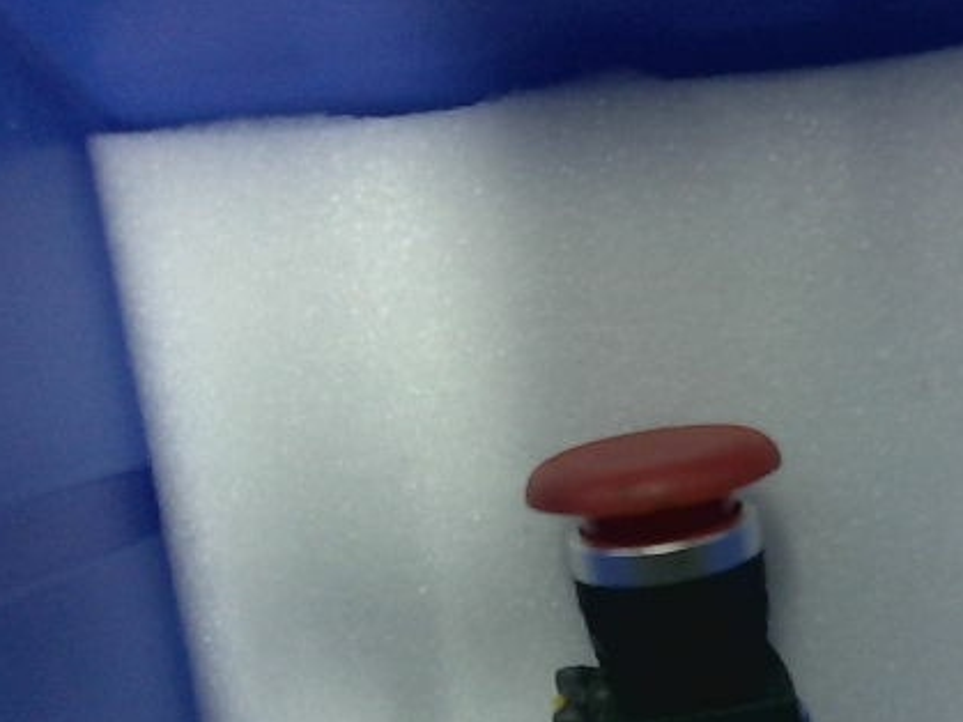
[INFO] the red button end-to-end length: 4.0 centimeters.
